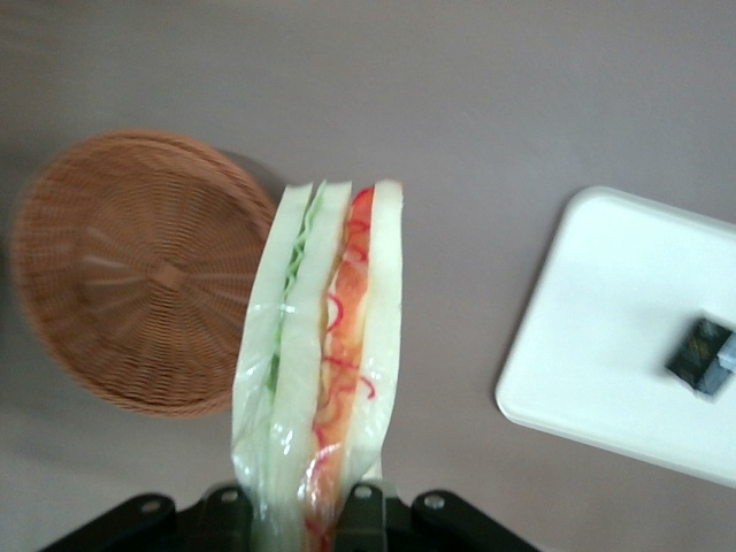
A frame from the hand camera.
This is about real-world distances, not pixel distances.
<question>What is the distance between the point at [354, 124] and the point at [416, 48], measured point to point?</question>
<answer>approx. 92 mm</answer>
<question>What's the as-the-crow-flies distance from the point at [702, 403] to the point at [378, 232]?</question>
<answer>approx. 528 mm</answer>
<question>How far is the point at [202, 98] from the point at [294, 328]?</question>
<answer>approx. 411 mm</answer>
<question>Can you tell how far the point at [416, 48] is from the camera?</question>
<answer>approx. 428 mm</answer>
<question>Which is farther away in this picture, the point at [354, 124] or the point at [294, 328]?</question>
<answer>the point at [354, 124]</answer>
